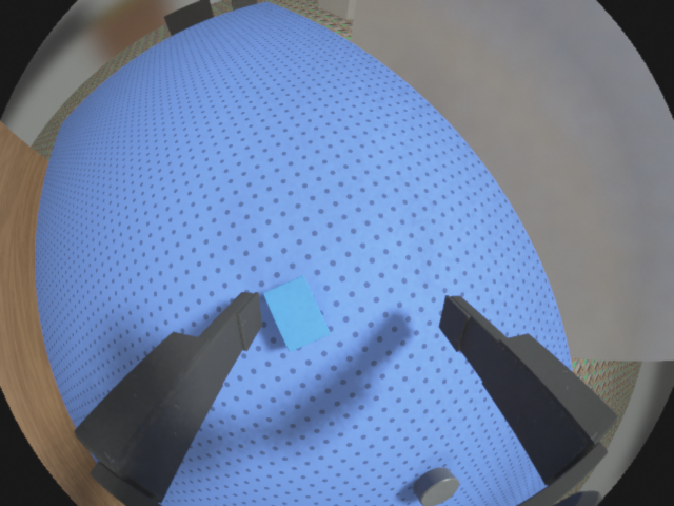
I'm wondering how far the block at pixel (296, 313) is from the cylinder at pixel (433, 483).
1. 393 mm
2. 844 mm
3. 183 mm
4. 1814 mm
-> 3.
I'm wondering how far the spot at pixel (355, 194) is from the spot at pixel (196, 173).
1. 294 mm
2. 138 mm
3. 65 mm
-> 2.
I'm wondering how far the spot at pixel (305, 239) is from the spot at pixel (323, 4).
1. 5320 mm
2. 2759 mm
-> 2.
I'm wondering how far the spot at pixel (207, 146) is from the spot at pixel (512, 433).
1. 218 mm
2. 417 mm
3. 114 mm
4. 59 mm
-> 2.
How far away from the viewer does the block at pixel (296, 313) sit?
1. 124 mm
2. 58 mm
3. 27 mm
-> 1.
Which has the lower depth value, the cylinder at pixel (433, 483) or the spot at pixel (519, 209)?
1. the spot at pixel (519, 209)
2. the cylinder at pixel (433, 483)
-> 2.
